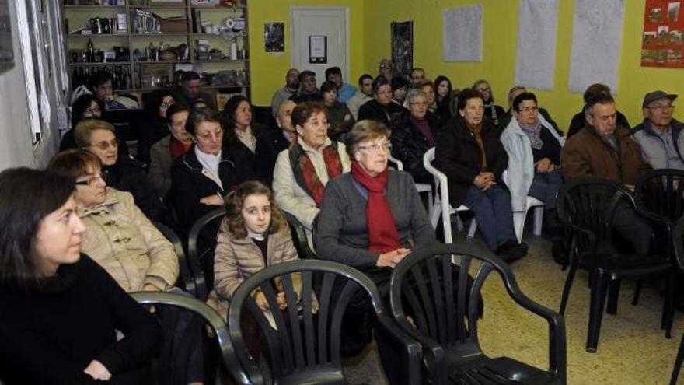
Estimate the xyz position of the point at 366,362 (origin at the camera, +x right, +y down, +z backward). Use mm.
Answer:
(114, 790, -2918)

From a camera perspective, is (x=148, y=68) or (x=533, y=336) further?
(x=148, y=68)

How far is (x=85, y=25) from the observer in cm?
872

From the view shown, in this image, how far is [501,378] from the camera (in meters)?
2.02

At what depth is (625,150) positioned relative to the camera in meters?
4.11

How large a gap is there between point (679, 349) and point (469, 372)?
3.27 ft

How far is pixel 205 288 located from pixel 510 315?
66.7 inches

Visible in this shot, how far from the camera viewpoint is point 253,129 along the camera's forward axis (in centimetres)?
447

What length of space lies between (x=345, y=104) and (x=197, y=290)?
4.70m

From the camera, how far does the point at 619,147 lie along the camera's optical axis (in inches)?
161

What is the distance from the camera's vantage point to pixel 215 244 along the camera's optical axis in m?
2.80

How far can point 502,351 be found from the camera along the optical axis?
9.87 feet

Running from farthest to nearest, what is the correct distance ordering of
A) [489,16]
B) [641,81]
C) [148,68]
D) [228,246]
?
[148,68]
[489,16]
[641,81]
[228,246]

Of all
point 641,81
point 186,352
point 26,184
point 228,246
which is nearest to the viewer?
point 26,184

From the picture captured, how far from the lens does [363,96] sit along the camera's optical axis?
25.2 ft

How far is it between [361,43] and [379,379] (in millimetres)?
7928

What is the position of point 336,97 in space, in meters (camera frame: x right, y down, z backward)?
(-0.06, -1.06, -7.03)

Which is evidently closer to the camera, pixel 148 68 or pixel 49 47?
pixel 49 47

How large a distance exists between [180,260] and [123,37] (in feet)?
23.6

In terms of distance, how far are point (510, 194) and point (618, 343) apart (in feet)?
5.08

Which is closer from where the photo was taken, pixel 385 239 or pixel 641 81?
pixel 385 239

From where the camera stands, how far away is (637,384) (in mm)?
2699

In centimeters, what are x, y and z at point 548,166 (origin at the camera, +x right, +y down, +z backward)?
(154, -20, -468)
